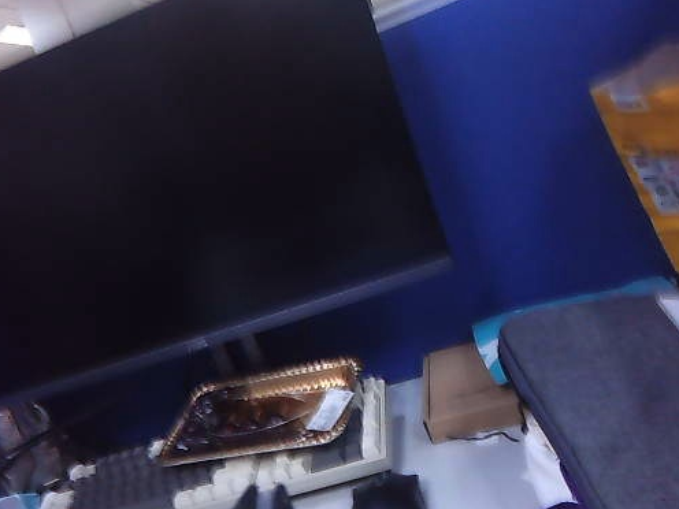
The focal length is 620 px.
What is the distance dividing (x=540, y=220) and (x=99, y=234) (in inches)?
19.46

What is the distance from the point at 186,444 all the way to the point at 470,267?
15.60 inches

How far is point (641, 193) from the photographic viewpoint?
61.7 centimetres

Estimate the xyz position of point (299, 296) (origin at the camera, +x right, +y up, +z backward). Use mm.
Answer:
(-45, -46, -685)

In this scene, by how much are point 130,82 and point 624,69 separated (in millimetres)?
501

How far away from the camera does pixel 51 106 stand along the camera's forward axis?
647mm

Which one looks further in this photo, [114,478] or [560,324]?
[114,478]

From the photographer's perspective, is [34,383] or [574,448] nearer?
[574,448]

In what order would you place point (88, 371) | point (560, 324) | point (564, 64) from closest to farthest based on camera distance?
1. point (560, 324)
2. point (564, 64)
3. point (88, 371)

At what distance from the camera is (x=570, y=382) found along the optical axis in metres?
0.495

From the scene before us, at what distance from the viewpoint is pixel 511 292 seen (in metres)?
0.758

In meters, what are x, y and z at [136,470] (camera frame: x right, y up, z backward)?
(-0.250, -0.265, -0.765)

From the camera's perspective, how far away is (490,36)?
0.642 metres

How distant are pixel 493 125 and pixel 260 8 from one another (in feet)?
0.894

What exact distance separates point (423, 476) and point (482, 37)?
17.61 inches

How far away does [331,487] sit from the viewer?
0.664 metres

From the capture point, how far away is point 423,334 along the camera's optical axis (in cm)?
80.0

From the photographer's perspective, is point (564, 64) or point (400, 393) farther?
point (400, 393)

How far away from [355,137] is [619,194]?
29.9cm

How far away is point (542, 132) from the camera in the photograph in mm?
672

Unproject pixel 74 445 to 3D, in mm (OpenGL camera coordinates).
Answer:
(-368, -265, -863)

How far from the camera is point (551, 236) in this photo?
71.9cm

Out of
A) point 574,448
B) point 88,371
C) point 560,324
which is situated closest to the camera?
point 574,448
